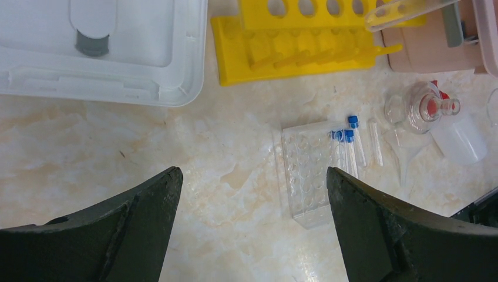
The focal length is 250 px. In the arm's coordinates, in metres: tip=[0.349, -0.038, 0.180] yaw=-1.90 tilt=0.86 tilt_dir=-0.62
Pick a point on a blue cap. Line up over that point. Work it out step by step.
Blue cap: at (353, 118)
Where the gripper would land: (209, 150)
Offset right in the picture: about 0.212 m
Offset up in the picture: about 0.041 m
Picture right, in the arm's axes = (cos(yaw), sin(yaw)) = (cos(-1.90), sin(-1.90)) = (-0.323, -0.946)
Picture up, in the arm's axes = (-sin(yaw), cos(yaw)) = (0.946, -0.323)
Move = offset right * picture right + offset up * picture up = 0.212 * (-0.323, -0.946) + 0.041 * (0.946, -0.323) = (-0.030, -0.214) m
Goal = tip + move = (0.349, -0.038) + (-0.030, -0.214) = (0.319, -0.252) m
Distance to move = sqrt((-0.030)^2 + (-0.214)^2) = 0.216 m
Lined up to begin with (within 0.02 m)? 0.216 >= 0.02, so no
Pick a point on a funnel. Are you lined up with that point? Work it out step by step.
Funnel: at (407, 143)
Where the gripper would land: (209, 150)
Offset right in the picture: about 0.341 m
Offset up in the picture: about 0.001 m
Picture right, in the arm's axes = (cos(yaw), sin(yaw)) = (cos(-1.90), sin(-1.90)) = (-0.323, -0.946)
Picture up, in the arm's axes = (-sin(yaw), cos(yaw)) = (0.946, -0.323)
Move = offset right * picture right + offset up * picture up = 0.341 * (-0.323, -0.946) + 0.001 * (0.946, -0.323) = (-0.109, -0.323) m
Goal = tip + move = (0.349, -0.038) + (-0.109, -0.323) = (0.240, -0.361) m
Distance to move = sqrt((-0.109)^2 + (-0.323)^2) = 0.341 m
Lined up (within 0.02 m)? 0.341 >= 0.02, so no
